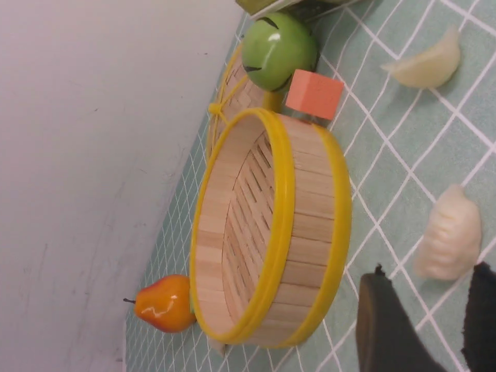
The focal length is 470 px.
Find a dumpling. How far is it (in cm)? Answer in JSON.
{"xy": [450, 234], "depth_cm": 25.7}
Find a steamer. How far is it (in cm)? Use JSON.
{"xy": [310, 227], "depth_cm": 36.4}
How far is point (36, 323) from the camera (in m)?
1.132
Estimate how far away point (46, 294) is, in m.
1.077
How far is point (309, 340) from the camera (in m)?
0.406
